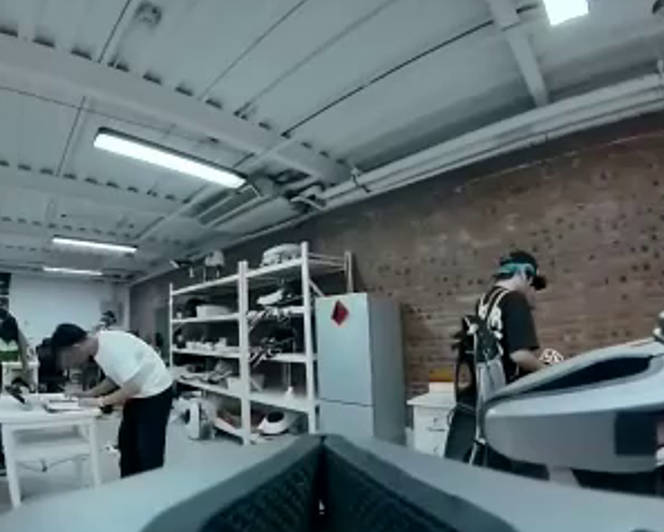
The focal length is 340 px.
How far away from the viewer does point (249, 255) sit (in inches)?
175.43

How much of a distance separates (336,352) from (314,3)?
2.299m

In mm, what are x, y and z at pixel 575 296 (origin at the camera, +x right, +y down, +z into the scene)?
(1670, 200, 2028)

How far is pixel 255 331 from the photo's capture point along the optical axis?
12.183 feet

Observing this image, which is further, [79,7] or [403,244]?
[403,244]

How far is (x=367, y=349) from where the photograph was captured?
2.391 meters

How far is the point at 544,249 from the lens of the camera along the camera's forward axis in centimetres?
220.1

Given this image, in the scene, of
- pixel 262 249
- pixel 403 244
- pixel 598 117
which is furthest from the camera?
pixel 262 249

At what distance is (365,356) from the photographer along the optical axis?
2.392 metres

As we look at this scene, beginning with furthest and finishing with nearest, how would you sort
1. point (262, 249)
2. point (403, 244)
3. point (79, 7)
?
1. point (262, 249)
2. point (403, 244)
3. point (79, 7)

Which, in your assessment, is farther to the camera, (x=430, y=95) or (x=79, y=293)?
(x=79, y=293)

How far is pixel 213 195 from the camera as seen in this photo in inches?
152.03

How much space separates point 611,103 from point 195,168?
115.80 inches

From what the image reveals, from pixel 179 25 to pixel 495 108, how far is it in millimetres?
2315

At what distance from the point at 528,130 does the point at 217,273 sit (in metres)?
3.656

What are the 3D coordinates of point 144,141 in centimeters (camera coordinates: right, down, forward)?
(-128.4, -86.2, 205.6)

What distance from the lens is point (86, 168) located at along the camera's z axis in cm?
289.1

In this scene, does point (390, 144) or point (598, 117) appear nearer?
point (598, 117)

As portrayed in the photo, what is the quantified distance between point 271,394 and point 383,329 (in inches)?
56.34

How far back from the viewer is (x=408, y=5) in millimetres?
1521

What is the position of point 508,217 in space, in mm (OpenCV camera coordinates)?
(1341, -369, 2392)

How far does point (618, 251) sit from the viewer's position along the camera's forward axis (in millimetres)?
1868

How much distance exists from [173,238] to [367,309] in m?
4.062
